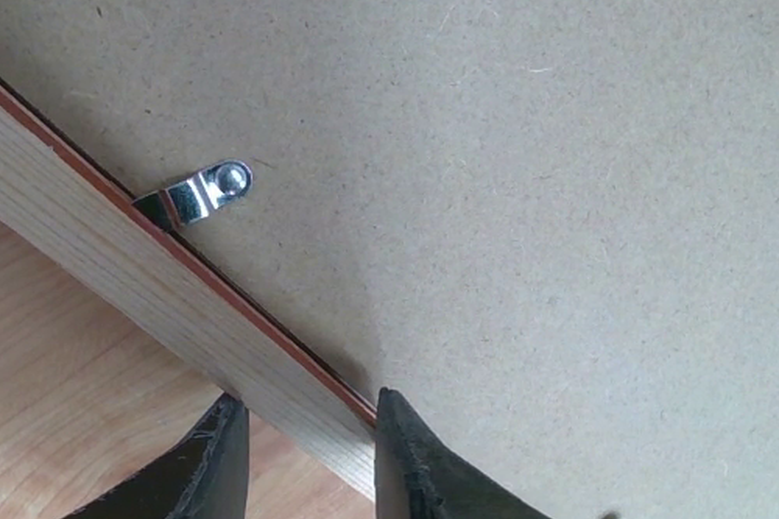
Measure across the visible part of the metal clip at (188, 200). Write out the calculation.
True size ≈ 2.1 cm
Edges: (148, 219), (250, 172)
Apparent size = √((250 − 148)² + (219 − 172)²) = 112 px
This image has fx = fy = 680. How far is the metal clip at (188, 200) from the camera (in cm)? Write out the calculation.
Distance = focal length × true size ÷ apparent size = 680 × 2.1 ÷ 112 = 12.8 cm
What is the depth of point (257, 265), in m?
0.140
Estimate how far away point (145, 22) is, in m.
0.112
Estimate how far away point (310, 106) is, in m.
0.126
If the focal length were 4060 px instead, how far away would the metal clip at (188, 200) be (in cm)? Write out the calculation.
Distance = focal length × true size ÷ apparent size = 4060 × 2.1 ÷ 112 = 76.1 cm
